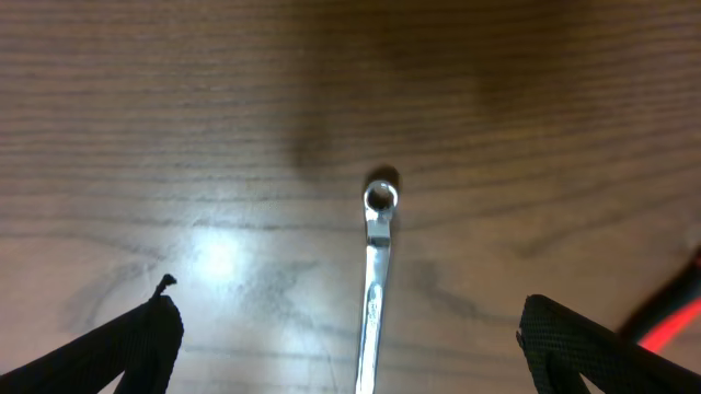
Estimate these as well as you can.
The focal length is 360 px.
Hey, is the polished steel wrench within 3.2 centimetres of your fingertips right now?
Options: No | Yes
No
